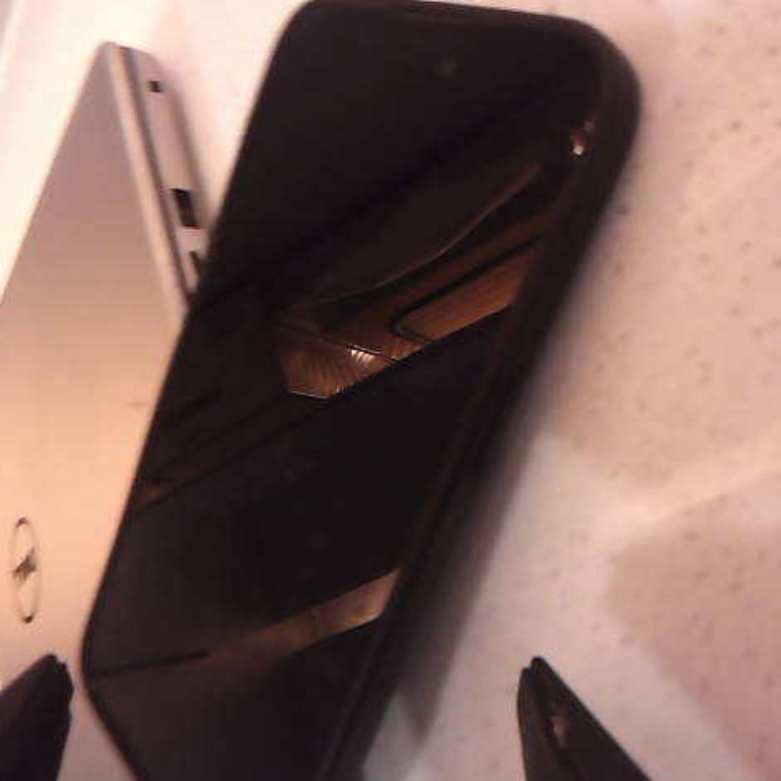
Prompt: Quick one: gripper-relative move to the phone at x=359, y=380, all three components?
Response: Right 0.01 m, then up 0.01 m, then forward 0.05 m

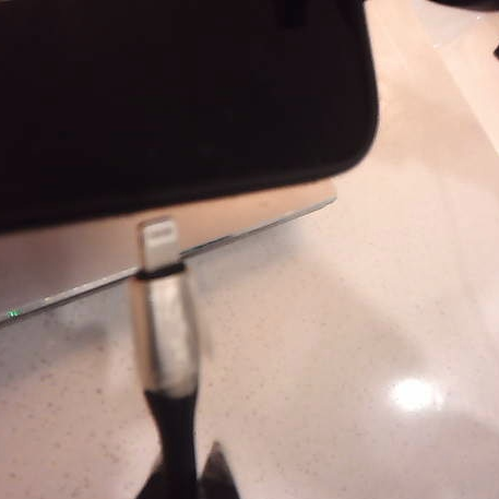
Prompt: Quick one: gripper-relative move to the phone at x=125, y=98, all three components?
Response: Left 0.01 m, then up 0.07 m, then forward 0.00 m

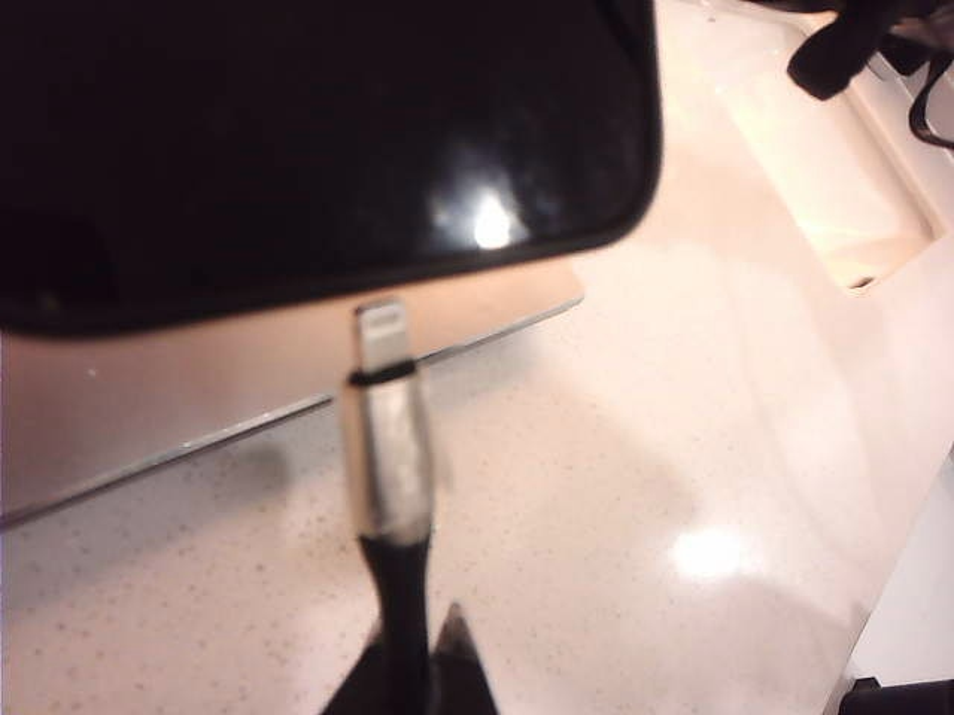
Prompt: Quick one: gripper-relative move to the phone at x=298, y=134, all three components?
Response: Left 0.01 m, then up 0.07 m, then back 0.00 m

